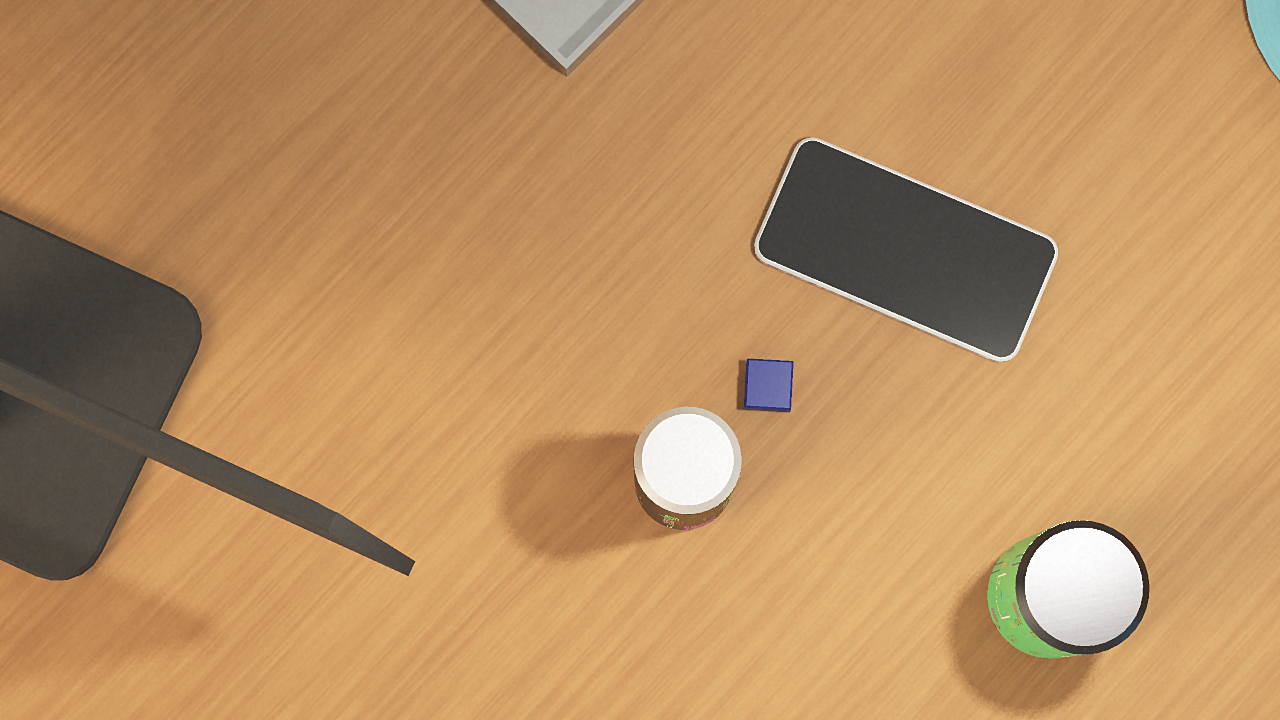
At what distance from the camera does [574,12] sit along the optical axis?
1531 millimetres

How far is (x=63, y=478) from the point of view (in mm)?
1493

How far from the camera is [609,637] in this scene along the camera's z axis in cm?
149.3

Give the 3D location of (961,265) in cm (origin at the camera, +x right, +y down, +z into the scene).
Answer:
(17.3, -5.1, 150.9)

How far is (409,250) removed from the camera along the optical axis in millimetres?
1518

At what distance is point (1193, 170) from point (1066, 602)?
0.28 meters

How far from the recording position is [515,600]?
4.906 ft

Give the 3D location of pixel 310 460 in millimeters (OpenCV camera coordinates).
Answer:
(-177, 54, 1505)

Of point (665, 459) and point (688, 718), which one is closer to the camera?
point (665, 459)

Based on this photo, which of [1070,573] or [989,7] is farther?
[989,7]

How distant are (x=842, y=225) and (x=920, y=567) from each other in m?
0.19

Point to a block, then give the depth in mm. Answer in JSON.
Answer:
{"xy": [768, 385], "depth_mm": 1496}

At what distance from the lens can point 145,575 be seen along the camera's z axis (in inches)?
58.94

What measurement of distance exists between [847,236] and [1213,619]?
0.28 m

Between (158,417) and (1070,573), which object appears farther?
(158,417)

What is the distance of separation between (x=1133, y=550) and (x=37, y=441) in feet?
1.90

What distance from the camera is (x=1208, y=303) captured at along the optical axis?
1515 mm

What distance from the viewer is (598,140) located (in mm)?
1526
